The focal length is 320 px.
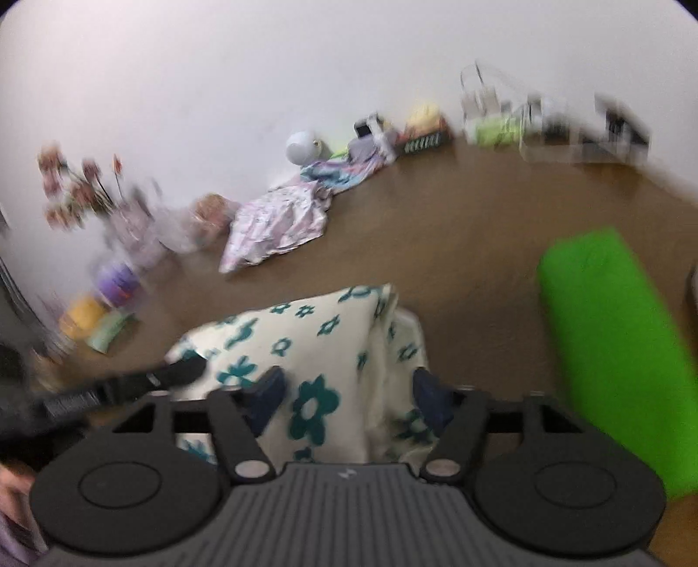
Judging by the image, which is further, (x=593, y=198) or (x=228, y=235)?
(x=228, y=235)

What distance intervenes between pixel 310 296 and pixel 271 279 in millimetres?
91

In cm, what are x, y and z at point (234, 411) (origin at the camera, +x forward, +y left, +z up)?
(8.1, 3.3, -3.1)

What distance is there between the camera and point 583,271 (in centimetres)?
14.1

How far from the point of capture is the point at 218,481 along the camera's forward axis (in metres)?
0.049

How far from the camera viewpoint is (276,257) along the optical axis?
426 mm

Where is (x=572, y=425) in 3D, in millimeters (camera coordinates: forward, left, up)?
(64, -56, -33)

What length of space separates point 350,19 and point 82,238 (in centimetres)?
142.3

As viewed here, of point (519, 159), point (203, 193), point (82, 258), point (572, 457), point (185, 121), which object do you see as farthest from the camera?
point (82, 258)

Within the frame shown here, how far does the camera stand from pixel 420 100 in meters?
0.577

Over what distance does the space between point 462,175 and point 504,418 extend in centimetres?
38.3

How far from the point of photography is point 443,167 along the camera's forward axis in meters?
0.449

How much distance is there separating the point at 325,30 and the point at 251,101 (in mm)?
246

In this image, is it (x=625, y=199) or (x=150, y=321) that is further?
(x=150, y=321)

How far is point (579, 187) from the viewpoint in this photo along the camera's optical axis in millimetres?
259

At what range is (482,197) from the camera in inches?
12.61

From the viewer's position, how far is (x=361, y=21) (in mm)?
485

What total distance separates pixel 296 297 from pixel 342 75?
0.542m

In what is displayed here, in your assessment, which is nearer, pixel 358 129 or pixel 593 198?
pixel 593 198

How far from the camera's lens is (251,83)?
0.612 meters

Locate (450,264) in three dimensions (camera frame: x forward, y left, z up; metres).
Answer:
(0.251, -0.078, 0.027)

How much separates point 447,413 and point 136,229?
107.0 cm

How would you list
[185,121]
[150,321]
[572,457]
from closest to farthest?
[572,457] → [150,321] → [185,121]
